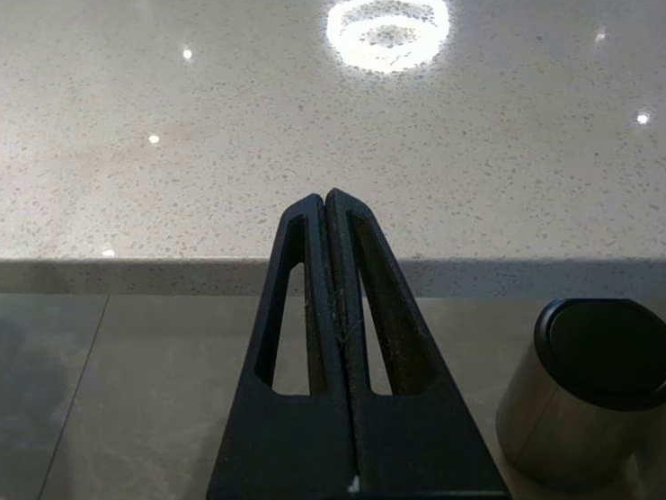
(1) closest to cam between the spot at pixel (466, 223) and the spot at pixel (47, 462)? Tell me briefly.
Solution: The spot at pixel (466, 223) sits closer.
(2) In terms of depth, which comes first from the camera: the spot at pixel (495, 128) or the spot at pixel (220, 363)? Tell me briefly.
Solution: The nearer one is the spot at pixel (495, 128).
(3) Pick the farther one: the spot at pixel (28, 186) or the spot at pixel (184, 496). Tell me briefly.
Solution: It would be the spot at pixel (184, 496).
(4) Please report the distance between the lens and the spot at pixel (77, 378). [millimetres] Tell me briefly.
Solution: Approximately 1192 mm.
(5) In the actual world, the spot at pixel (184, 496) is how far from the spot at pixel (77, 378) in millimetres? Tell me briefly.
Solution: That's roughly 361 mm.
